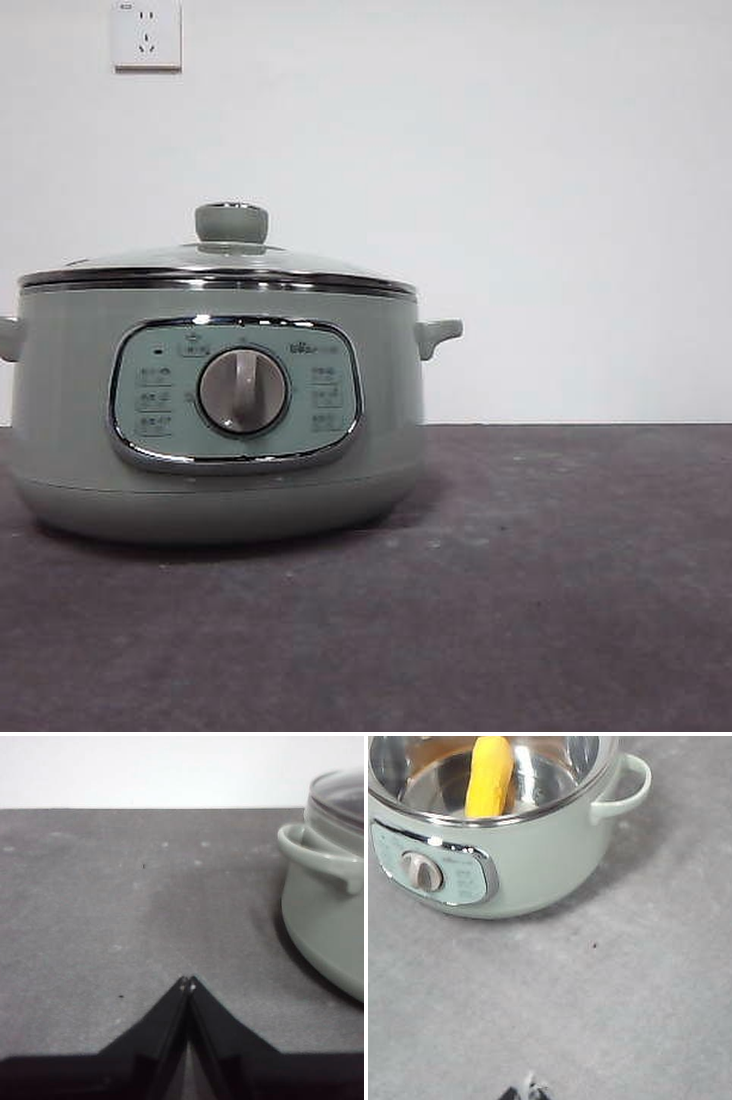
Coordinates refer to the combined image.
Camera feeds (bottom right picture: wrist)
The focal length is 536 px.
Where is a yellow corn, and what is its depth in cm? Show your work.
Location: (490, 777)
Edge pixels: (471, 774), (511, 780)
Apparent span = sqrt((511 - 471)**2 + (780 - 774)**2) = 40 px
Physical span ~ 4.2 cm
Distance from the camera = focal length * physical span / apparent span = 536 * 4.2 / 40 = 56.3 cm
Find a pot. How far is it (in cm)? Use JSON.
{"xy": [497, 843], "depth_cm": 44.0}
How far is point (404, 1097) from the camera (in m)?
0.452
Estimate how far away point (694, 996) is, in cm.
49.3
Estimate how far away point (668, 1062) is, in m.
0.462
